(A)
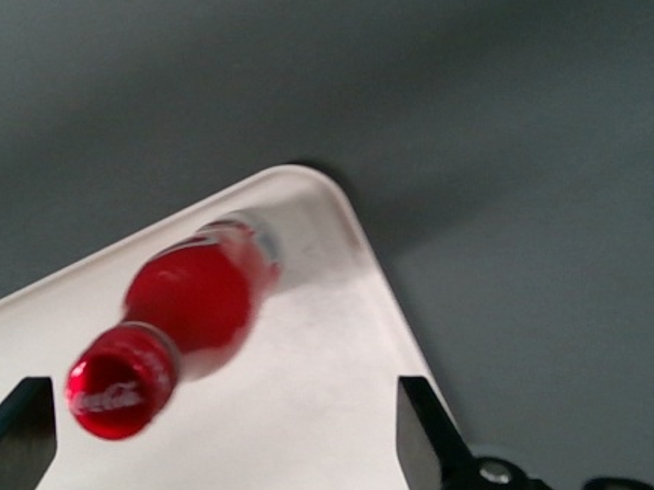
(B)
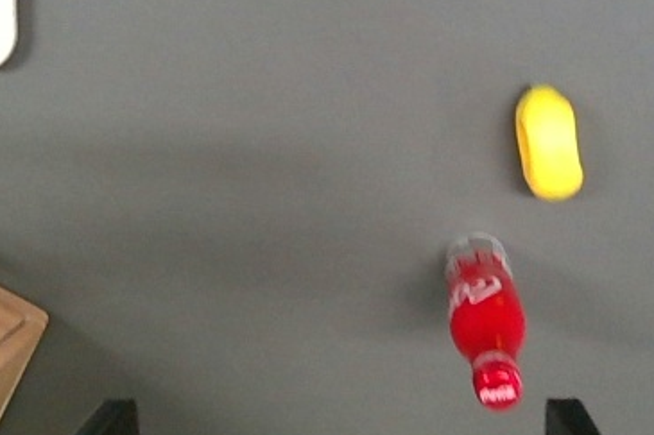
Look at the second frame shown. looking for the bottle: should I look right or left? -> Right.
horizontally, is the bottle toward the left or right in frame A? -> Left.
